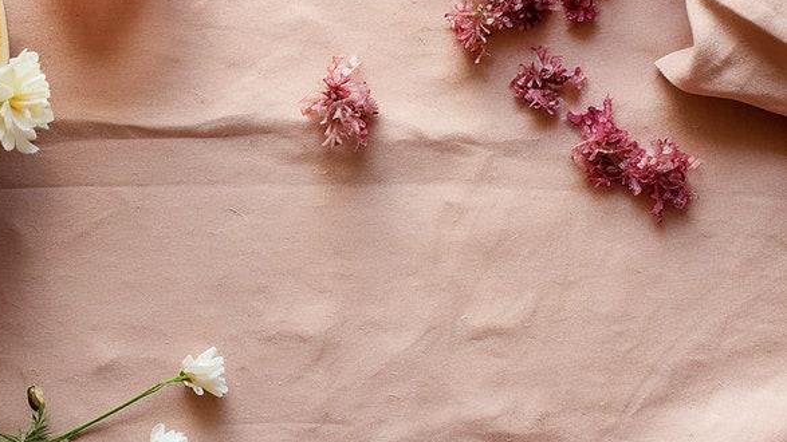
- does the spot at pixel column 412, row 335 exceed 16 inches in distance from the camera
= Yes
- From the camera, how far is the green stem at column 118, row 409 (inches)? Just the number.
= 29.3
- Tell me the distance between the camera and the spot at pixel column 428, row 378. I need it in inches. Just the number.
= 30.2
- The spot at pixel column 58, row 311 is how far from the camera (inches)? Just the number.
= 30.0
